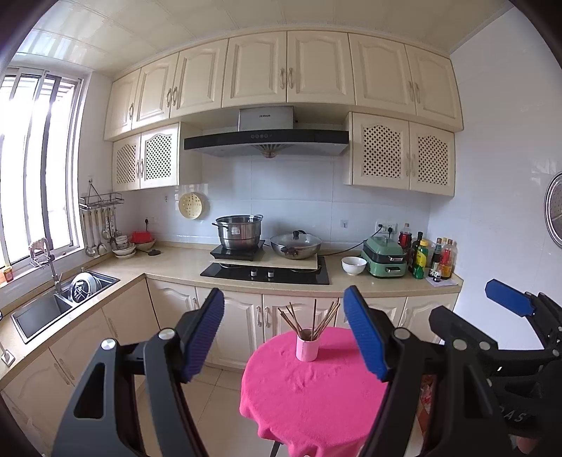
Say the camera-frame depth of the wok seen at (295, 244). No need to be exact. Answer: Roughly 129 cm.
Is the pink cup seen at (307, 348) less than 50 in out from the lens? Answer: yep
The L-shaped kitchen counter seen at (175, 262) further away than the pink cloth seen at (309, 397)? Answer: yep
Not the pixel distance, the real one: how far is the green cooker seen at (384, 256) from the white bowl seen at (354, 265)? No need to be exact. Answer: Somewhere around 23 cm.
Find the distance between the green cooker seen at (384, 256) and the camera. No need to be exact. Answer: About 115 cm from the camera.
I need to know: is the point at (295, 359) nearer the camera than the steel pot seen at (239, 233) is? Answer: yep
